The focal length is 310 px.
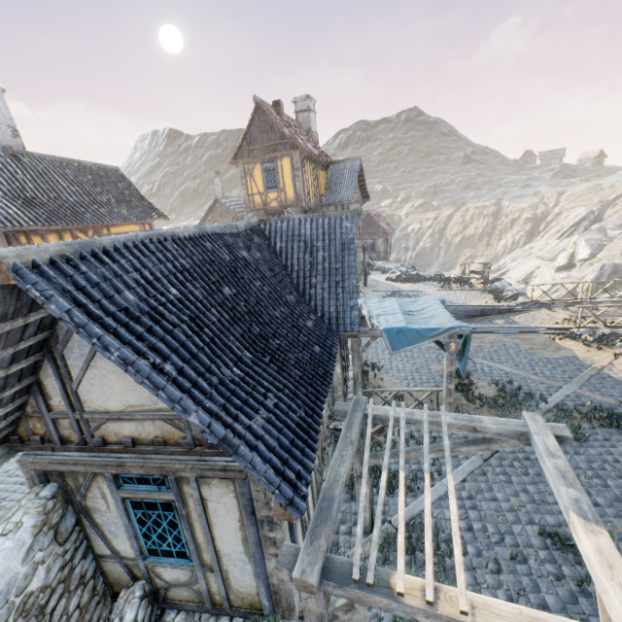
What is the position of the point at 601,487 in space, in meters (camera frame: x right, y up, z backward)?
(6.53, -3.97, -7.00)

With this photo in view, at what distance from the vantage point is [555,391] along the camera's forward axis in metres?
10.5

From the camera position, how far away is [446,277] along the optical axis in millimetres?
26062

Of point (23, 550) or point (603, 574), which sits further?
point (23, 550)

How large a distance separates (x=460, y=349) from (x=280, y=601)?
7.76 m

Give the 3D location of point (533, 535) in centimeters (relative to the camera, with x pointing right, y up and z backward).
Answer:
(441, -445, -618)

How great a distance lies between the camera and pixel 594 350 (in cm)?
1280

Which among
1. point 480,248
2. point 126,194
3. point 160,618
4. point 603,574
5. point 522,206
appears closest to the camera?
point 603,574

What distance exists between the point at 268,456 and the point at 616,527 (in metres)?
7.54

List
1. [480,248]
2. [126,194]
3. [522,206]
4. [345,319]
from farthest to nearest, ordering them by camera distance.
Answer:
[522,206]
[480,248]
[126,194]
[345,319]

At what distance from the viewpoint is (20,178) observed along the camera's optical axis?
11711mm

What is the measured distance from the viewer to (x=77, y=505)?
4.79 meters

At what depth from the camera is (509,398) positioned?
32.8 ft

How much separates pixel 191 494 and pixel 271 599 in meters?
2.20

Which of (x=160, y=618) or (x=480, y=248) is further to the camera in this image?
(x=480, y=248)

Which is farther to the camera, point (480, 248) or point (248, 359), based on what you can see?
point (480, 248)

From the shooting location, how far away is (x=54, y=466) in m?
4.55

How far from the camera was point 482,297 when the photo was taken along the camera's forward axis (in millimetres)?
20734

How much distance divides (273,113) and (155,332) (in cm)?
1926

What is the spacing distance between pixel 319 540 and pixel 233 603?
3.04 m

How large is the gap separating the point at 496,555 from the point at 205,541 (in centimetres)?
537

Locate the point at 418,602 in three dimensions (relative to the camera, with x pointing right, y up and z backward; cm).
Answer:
(99, -267, -286)

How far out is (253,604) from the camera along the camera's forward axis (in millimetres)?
4957
